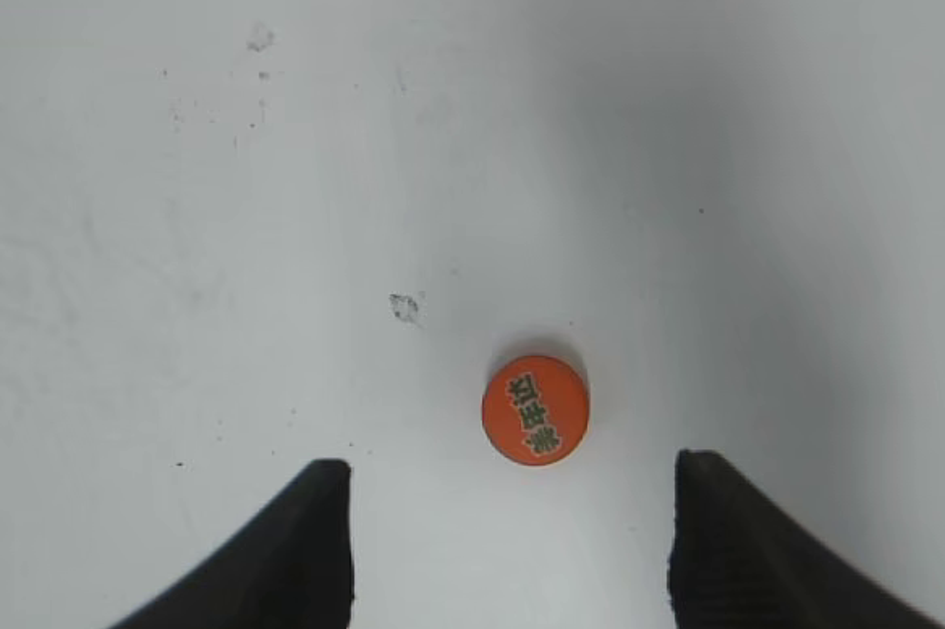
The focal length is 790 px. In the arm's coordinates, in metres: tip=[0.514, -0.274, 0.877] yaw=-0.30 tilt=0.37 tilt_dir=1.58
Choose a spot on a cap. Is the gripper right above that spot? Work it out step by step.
Cap: at (534, 405)
Going straight down, the gripper lands at: (544, 430)
Gap right in the picture ≈ -0.003 m
Gap up in the picture ≈ 0.006 m
Picture right, in the arm's axes = (cos(yaw), sin(yaw)) = (cos(-0.30), sin(-0.30)) = (0.955, -0.296)
Picture up, in the arm's axes = (-sin(yaw), cos(yaw)) = (0.296, 0.955)
Move = gap right × picture right + gap up × picture up = -0.003 × (0.955, -0.296) + 0.006 × (0.296, 0.955) = (-0.001, 0.007) m
Target = tip + move = (0.514, -0.274) + (-0.001, 0.007) = (0.513, -0.267) m
Distance to move = √((-0.001)² + 0.007²) = 0.007 m
Lined up (within 0.02 m)? 0.007 < 0.02, so yes
